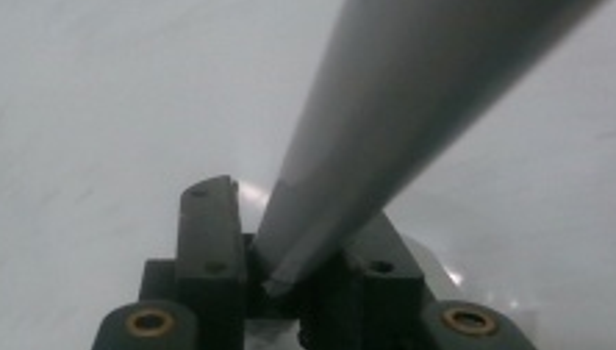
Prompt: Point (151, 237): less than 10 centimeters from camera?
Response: nope

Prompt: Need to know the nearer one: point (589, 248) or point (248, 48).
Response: point (589, 248)

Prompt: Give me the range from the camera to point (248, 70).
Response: about 14.8 centimeters

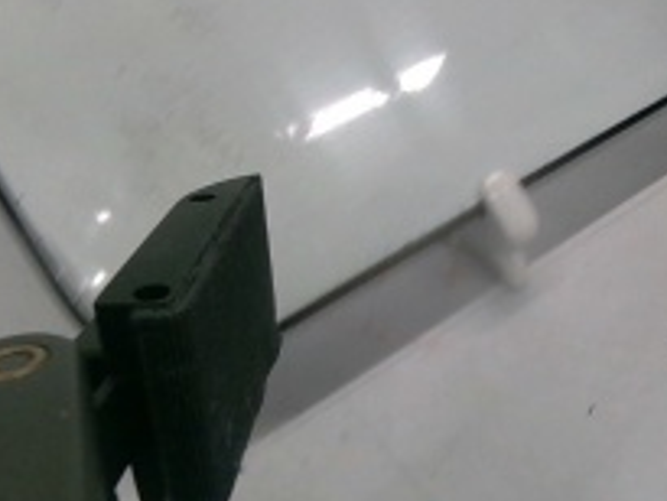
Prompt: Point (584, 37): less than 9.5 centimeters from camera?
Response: nope

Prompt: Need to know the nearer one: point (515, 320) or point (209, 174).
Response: point (209, 174)

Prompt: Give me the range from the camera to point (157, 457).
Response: about 8.4 centimeters

